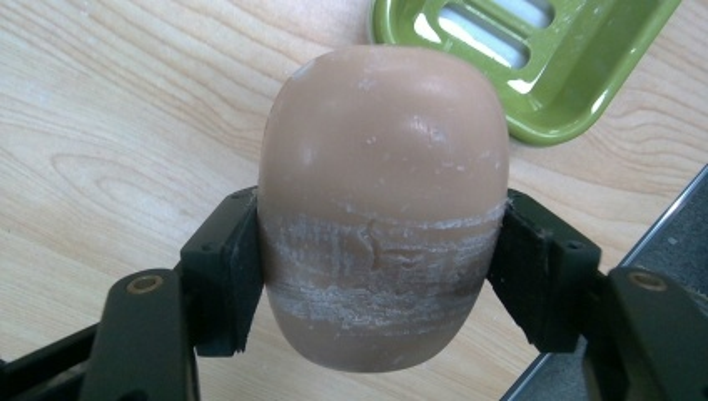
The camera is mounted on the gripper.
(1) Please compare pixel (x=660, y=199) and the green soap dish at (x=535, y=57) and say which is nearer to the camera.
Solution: the green soap dish at (x=535, y=57)
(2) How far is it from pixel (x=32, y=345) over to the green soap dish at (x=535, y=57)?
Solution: 296 mm
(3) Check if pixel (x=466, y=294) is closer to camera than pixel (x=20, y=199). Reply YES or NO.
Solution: YES
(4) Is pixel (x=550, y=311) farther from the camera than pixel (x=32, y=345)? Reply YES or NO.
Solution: NO
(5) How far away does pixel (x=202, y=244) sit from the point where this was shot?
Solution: 70 mm
